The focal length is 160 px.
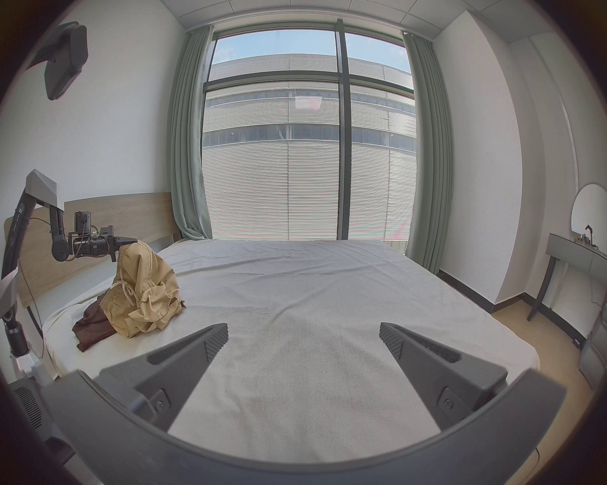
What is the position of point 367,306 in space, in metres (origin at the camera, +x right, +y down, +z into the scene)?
(0.236, 0.233, 0.558)

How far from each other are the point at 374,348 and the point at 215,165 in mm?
1782

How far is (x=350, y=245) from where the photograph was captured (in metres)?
1.304

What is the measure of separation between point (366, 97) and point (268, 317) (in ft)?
6.421

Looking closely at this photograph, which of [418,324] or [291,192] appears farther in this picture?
[291,192]

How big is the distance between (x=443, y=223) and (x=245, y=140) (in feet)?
6.939

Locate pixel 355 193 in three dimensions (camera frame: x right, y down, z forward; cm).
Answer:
(47.8, -45.2, 143.5)

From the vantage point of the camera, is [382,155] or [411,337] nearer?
[411,337]

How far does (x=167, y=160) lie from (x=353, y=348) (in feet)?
6.356

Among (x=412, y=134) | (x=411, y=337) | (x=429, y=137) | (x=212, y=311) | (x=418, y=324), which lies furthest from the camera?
(x=412, y=134)

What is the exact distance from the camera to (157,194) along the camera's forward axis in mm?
1091

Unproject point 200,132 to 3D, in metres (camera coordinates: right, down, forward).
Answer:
(-0.990, -1.058, 1.229)

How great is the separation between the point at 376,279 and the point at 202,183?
160.9 cm

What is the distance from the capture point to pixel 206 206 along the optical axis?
141.3 centimetres

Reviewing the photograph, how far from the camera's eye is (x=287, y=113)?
130.4cm

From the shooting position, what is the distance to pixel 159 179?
1.122 m

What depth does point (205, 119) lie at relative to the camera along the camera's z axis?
49.20 inches

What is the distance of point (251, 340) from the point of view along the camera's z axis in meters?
0.411

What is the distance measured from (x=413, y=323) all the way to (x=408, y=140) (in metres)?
1.680

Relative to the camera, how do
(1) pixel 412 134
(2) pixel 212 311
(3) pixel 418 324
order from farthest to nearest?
(1) pixel 412 134 → (2) pixel 212 311 → (3) pixel 418 324

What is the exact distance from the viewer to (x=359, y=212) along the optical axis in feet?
4.856

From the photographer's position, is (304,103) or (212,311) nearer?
(212,311)

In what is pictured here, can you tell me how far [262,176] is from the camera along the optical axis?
4.754 feet
